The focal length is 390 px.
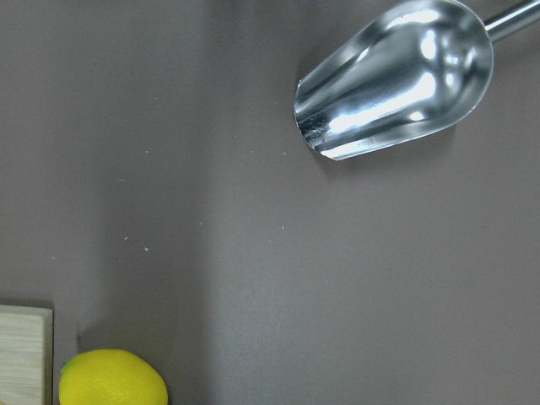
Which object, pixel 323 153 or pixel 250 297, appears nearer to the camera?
pixel 323 153

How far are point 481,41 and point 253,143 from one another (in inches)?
7.40

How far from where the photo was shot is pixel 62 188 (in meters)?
0.33

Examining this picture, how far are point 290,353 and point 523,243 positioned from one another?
0.23 meters

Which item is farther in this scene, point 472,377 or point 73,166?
point 472,377

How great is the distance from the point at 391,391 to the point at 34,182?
365mm

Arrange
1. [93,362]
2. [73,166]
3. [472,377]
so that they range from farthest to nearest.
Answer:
[472,377]
[73,166]
[93,362]

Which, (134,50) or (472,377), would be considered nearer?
(134,50)

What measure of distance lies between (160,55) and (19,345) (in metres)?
0.27

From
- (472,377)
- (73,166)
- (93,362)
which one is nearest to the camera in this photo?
(93,362)

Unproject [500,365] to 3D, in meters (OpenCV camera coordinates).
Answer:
(0.210, 0.151, 0.355)

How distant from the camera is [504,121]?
333 mm

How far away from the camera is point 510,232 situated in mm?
343

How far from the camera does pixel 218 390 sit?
352 millimetres

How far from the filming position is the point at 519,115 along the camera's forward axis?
1.093 ft

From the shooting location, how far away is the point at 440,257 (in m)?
0.34

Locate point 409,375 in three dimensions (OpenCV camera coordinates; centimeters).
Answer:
(12.6, 15.9, 35.4)

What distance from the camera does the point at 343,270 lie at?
1.126 feet

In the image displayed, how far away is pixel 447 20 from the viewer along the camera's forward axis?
0.956 feet

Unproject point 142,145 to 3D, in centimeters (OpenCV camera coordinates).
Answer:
(-10.9, -4.7, 32.9)

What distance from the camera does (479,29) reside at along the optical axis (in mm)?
283

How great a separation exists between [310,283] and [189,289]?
4.20 inches

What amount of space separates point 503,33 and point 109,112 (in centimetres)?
31.5
